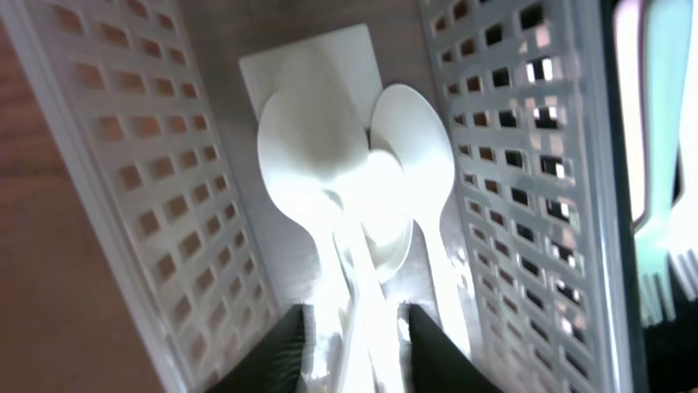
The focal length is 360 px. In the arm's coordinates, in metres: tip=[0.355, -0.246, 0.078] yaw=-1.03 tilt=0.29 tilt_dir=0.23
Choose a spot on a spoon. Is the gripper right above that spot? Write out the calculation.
Spoon: pixel (406, 124)
Going straight down, the gripper lands at: (335, 234)
Gap right in the picture ≈ 0.034 m
Gap up in the picture ≈ 0.054 m
Picture right, in the arm's axes = (cos(yaw), sin(yaw)) = (cos(-1.03), sin(-1.03)) = (0.515, -0.857)
Picture up, in the arm's axes = (-sin(yaw), cos(yaw)) = (0.857, 0.515)
Move = gap right * picture right + gap up * picture up = 0.034 * (0.515, -0.857) + 0.054 * (0.857, 0.515) = (0.064, -0.001) m
Goal = tip + move = (0.355, -0.246) + (0.064, -0.001) = (0.419, -0.247) m
Distance to move = sqrt(0.064^2 + (-0.001)^2) = 0.064 m
Lined up (within 0.02 m)? 0.064 >= 0.02, so no
